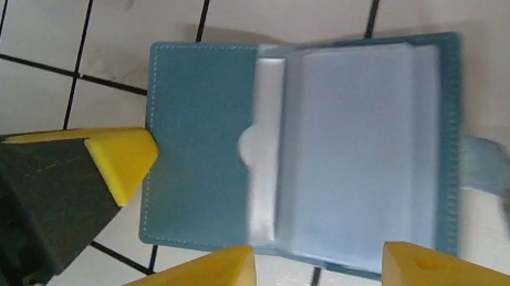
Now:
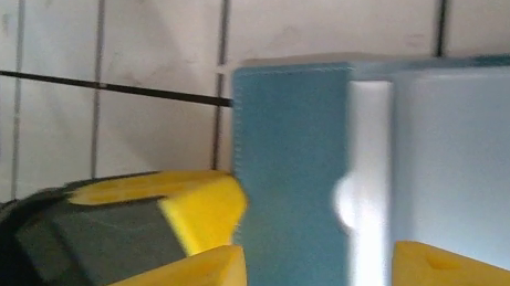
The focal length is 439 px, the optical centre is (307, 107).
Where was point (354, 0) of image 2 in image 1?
[302, 39]
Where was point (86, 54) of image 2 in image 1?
[68, 46]
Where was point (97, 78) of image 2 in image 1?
[76, 69]
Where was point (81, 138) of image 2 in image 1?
[52, 120]
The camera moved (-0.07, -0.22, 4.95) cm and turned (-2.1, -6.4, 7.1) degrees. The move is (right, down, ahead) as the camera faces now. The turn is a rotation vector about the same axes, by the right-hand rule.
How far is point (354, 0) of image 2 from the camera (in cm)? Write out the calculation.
Match in image 1: (302, 39)
Lens distortion: small
Corrected for the turn = (302, 39) rotated by (2.1, 6.4, -7.1) degrees = (342, 20)
Parallax in y = 20 - 0 = 20 px
Pixels from centre = 20 - 107 = -87 px
Depth = (focal length * move down - pixels from centre * move ahead) / parallax = (439 * (-0.22) - (-87) * 4.95) / 20 = (-96.58 - (-430.65)) / 20 = 334.07 / 20 = 16.7 cm
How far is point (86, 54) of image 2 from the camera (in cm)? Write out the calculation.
Match in image 1: (68, 46)
Lens distortion: small
Corrected for the turn = (68, 46) rotated by (2.1, 6.4, -7.1) degrees = (121, 59)
Parallax in x = 121 - 86 = 35 px
Pixels from centre = 121 - 307 = -186 px
Depth = (focal length * move right - pixels from centre * move ahead) / parallax = (439 * (-0.07) - (-186) * 4.95) / 35 = (-30.73 - (-920.7)) / 35 = 889.97 / 35 = 25.4 cm
